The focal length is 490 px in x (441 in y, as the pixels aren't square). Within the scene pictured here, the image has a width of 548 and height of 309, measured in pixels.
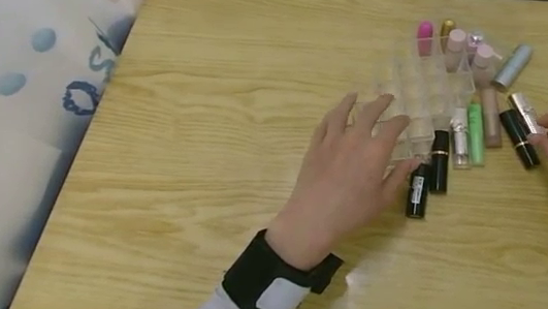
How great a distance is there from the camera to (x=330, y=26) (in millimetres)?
639

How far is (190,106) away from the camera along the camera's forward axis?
2.111 ft

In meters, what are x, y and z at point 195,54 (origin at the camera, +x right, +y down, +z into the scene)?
(-0.099, -0.143, 0.665)

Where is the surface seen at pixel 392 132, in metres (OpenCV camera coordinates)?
(0.110, -0.020, 0.457)

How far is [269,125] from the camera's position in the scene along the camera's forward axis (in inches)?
24.06

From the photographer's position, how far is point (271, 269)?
1.368 ft

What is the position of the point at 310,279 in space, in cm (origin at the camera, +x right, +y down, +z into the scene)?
(3.2, 10.9, 42.0)

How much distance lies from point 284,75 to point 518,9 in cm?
33.1

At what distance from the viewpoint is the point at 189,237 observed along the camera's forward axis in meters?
0.579

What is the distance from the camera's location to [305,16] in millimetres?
650

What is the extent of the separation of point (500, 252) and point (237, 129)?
33.7cm

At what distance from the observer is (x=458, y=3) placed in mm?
619

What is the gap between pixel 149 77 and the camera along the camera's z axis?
66.9 cm

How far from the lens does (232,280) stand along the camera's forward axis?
439 mm

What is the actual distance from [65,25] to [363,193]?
38.0 centimetres
